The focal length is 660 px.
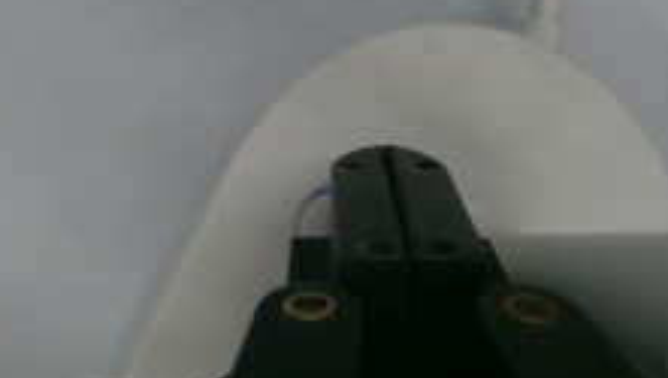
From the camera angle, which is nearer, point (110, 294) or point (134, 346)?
point (134, 346)

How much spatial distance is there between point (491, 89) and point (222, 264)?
0.06 metres

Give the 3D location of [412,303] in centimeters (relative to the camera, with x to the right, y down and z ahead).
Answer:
(0.9, 1.3, 7.4)

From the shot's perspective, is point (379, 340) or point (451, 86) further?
point (451, 86)

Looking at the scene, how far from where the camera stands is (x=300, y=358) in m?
0.06

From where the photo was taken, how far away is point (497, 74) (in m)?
0.12

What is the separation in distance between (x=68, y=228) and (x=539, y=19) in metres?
0.11

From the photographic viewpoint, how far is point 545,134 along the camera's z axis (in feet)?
0.41

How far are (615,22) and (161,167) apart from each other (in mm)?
121

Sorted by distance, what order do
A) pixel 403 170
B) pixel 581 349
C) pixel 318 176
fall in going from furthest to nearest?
pixel 318 176 → pixel 403 170 → pixel 581 349

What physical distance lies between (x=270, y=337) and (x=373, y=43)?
0.224 ft

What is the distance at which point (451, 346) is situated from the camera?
7.5cm

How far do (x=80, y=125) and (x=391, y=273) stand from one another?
0.08m

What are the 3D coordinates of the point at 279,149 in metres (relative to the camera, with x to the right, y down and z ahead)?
(-0.009, -0.007, 0.111)

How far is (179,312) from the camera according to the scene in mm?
104

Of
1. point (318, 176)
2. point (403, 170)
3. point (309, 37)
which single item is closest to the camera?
point (403, 170)

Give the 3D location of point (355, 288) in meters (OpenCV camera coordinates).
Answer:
(0.002, 0.011, 0.074)

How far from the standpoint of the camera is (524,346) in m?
0.06

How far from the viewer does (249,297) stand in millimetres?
107

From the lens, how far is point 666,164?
0.566 ft

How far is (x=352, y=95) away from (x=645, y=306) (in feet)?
0.20

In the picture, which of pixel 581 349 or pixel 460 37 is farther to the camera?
pixel 460 37

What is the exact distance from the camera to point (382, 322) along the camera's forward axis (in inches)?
2.92
